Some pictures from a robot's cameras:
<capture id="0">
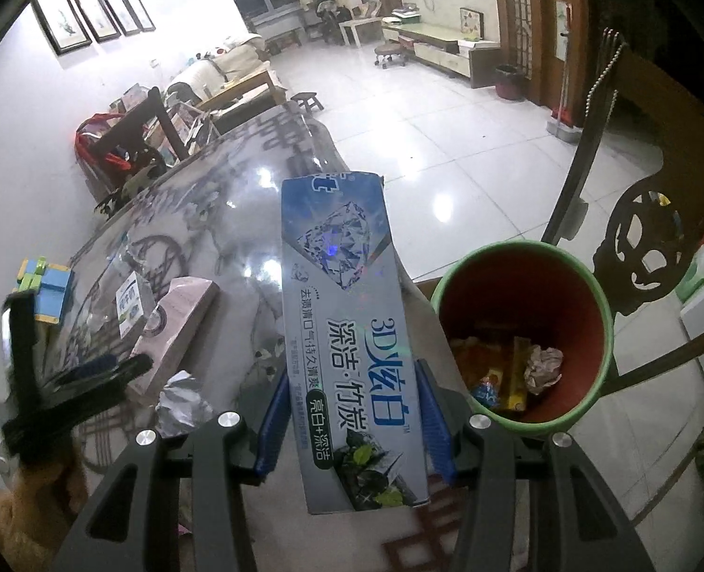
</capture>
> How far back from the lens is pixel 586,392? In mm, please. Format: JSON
{"result_mm": 236}
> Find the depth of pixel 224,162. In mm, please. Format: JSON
{"result_mm": 494}
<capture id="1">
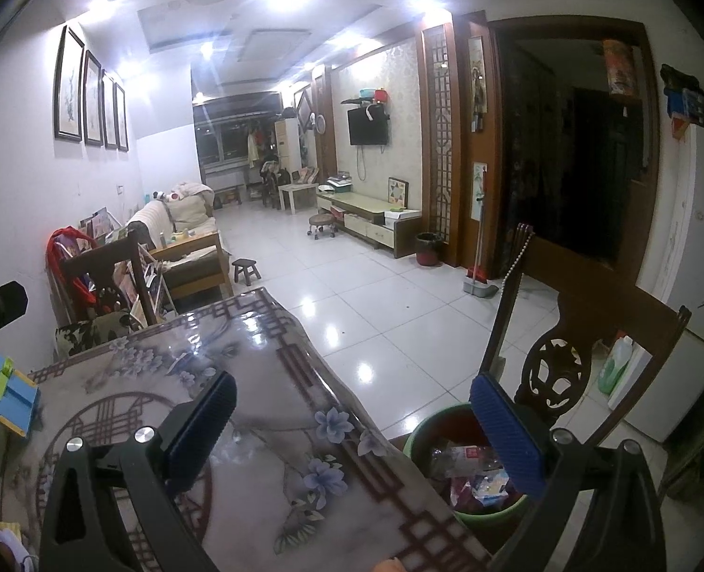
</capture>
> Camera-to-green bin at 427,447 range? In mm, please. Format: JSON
{"result_mm": 476}
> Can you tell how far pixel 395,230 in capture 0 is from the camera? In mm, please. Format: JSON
{"result_mm": 1268}
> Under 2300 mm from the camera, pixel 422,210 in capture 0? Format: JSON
{"result": true}
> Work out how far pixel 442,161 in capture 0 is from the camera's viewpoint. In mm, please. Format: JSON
{"result_mm": 1436}
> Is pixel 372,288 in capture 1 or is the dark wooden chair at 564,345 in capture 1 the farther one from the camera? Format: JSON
{"result": "pixel 372,288 in capture 1"}
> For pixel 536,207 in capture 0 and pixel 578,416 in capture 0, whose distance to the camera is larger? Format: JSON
{"result": "pixel 536,207 in capture 0"}
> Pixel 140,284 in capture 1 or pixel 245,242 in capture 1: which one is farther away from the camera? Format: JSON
{"result": "pixel 245,242 in capture 1"}
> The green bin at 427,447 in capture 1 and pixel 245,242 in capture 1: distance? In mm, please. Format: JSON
{"result_mm": 3543}
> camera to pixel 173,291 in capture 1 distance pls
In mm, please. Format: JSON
{"result_mm": 1965}
